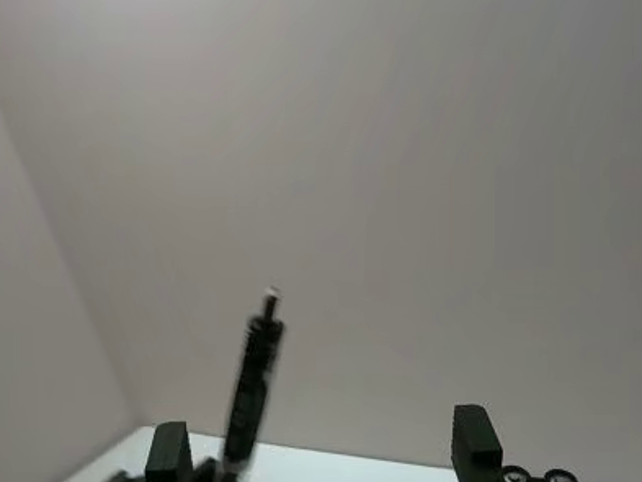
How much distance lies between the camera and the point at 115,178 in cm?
77.3

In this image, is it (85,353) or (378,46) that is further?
(85,353)

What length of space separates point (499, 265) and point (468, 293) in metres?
0.042

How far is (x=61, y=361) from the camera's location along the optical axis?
90.3cm

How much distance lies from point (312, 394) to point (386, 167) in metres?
0.304

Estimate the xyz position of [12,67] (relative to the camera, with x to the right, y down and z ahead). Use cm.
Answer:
(-38.6, -21.6, 79.0)

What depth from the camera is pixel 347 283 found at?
649 mm

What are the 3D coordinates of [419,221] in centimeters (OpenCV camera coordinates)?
(8.7, -1.7, 57.6)

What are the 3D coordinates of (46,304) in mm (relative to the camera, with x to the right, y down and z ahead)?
(-386, 90, 891)

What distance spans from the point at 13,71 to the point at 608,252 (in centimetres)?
70.7

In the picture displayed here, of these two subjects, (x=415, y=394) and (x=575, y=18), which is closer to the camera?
(x=575, y=18)

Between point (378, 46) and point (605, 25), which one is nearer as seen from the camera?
point (605, 25)

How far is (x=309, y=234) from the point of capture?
0.650m

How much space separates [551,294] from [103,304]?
62.2cm

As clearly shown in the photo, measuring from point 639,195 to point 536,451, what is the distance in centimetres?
27.1

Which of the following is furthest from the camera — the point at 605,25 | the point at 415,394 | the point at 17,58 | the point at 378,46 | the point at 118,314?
the point at 118,314

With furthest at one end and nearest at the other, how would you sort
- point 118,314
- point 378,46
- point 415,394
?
1. point 118,314
2. point 415,394
3. point 378,46

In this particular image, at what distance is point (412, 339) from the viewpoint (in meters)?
0.634

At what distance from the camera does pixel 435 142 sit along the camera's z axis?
1.762ft

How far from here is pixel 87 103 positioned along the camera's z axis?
739 mm

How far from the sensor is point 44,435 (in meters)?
0.877

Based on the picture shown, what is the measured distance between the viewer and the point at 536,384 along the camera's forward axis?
57.8cm

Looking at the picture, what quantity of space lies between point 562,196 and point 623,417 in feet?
0.658
